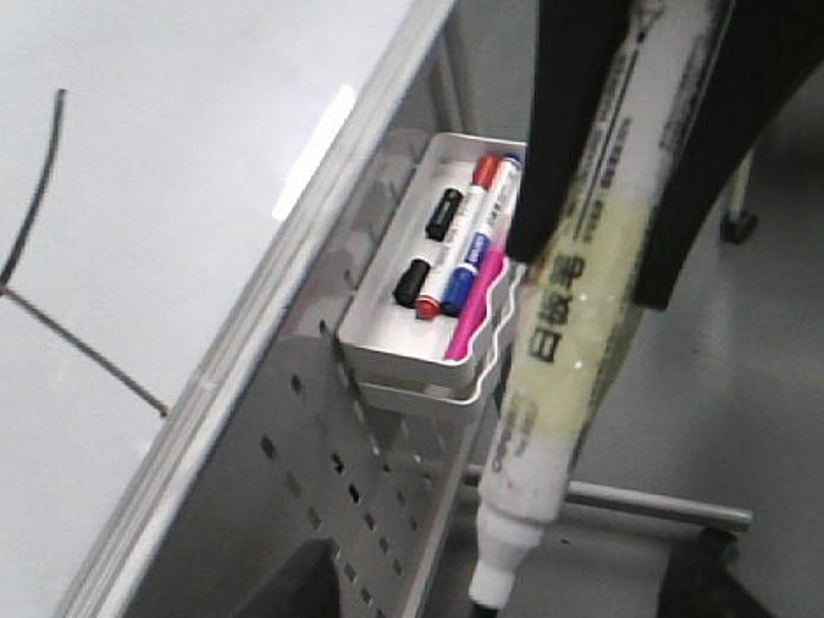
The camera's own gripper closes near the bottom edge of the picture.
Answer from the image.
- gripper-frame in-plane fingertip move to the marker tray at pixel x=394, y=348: Left by 5.8cm, down by 11.0cm
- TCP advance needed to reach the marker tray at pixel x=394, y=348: 40.6cm
